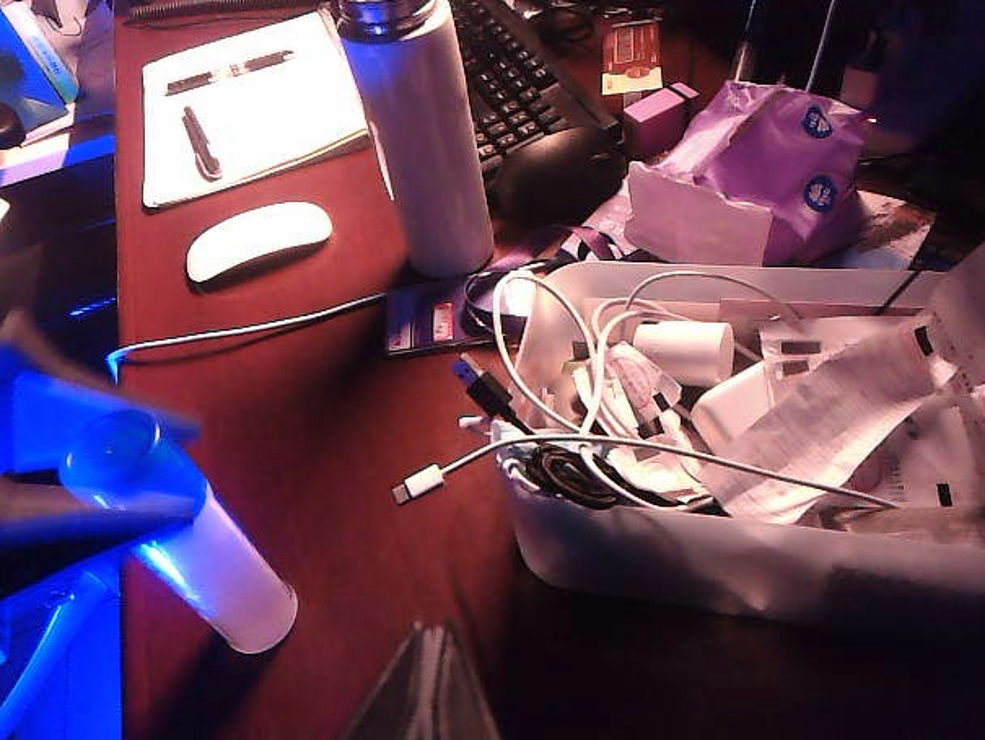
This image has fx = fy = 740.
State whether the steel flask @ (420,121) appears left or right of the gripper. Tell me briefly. For the steel flask @ (420,121), it's left.
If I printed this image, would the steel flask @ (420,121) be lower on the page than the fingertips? No.
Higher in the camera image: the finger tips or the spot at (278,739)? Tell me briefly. In the camera image, the finger tips appear higher than the spot at (278,739).
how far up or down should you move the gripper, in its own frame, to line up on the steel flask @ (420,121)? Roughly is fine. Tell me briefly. It's 4 centimeters down.
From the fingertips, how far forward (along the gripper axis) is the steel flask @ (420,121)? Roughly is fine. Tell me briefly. Approx. 39 centimeters.
